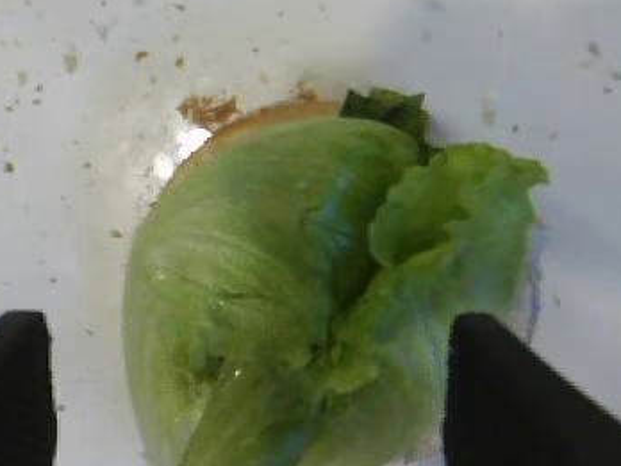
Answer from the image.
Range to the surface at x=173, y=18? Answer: 0.208 metres.
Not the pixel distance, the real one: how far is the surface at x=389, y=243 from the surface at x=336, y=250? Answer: 0.011 metres.
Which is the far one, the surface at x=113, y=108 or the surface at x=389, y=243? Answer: The surface at x=113, y=108.
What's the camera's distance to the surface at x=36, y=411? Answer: 0.111 metres.
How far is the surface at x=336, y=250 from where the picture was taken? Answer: 0.174 metres.
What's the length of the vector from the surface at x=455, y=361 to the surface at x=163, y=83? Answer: 0.124 metres.
